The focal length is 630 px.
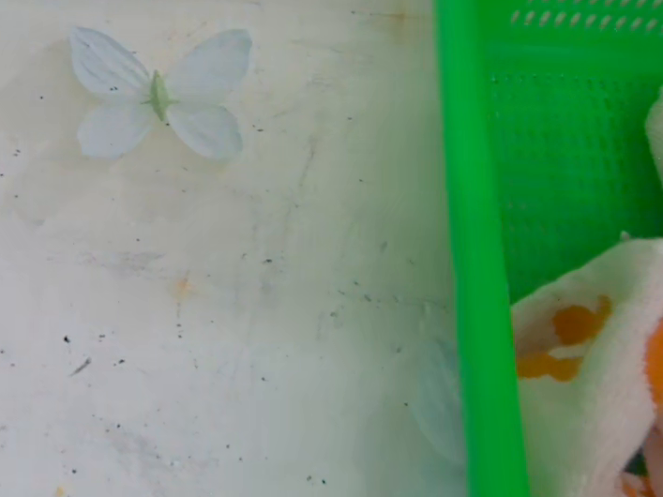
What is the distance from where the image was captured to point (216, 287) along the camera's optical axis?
0.30 m

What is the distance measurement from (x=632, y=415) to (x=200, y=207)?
0.19 metres

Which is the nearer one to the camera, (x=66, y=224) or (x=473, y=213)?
(x=473, y=213)

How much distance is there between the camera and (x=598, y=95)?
1.242ft

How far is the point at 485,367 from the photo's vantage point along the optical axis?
8.14 inches

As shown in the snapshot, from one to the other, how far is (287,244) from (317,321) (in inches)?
1.48

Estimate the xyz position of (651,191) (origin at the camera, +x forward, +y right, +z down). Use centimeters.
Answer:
(35.9, 14.1, -2.7)

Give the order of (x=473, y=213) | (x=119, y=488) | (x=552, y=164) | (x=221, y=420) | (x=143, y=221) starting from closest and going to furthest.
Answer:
(x=473, y=213) < (x=119, y=488) < (x=221, y=420) < (x=143, y=221) < (x=552, y=164)

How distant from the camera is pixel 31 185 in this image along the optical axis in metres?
0.30

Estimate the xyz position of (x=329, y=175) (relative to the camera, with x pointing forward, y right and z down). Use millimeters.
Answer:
(335, -4, -34)

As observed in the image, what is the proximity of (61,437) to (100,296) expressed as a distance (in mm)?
62

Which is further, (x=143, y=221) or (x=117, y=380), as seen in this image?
(x=143, y=221)

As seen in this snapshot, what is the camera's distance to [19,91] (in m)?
0.31

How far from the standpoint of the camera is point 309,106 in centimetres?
34.8

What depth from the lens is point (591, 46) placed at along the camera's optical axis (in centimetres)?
38.1

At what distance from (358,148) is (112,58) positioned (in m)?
0.14

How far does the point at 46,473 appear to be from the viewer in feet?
0.82

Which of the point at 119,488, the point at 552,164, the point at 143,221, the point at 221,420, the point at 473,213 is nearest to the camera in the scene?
the point at 473,213

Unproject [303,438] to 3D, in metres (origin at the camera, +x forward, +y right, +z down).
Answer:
(0.284, -0.015, 0.076)

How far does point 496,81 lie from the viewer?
0.37m

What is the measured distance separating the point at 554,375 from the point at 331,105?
172 mm

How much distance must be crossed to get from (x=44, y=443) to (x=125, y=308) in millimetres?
66

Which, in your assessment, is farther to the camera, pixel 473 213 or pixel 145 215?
pixel 145 215
